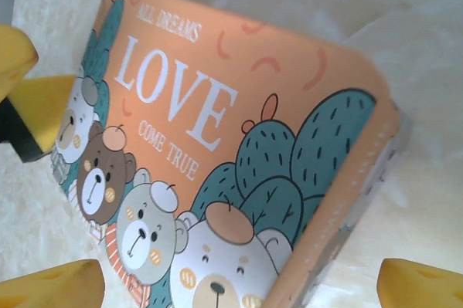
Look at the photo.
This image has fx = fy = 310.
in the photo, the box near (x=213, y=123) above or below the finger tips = Above
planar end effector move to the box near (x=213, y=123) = Left by 0.01 m, then up by 0.03 m
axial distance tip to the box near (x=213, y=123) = 0.04 m
